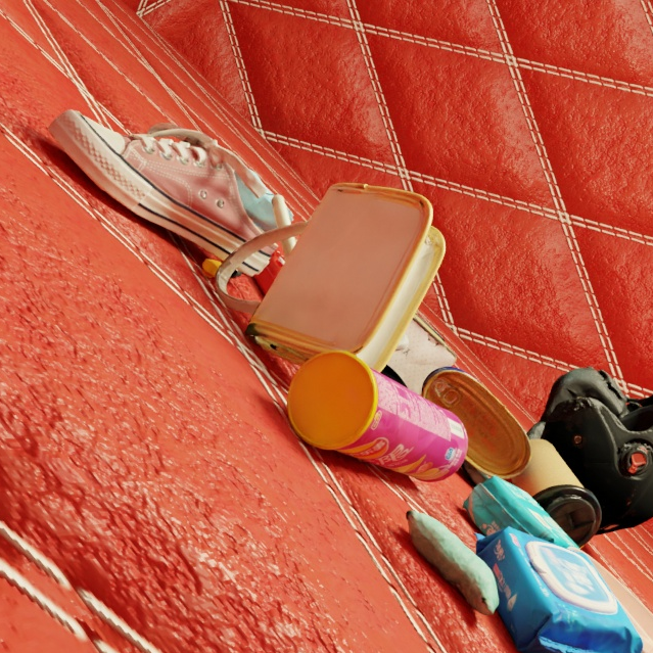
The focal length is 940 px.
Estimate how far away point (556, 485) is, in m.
1.03
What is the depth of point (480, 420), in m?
1.04
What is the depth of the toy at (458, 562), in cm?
68.3
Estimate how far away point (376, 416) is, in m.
0.72
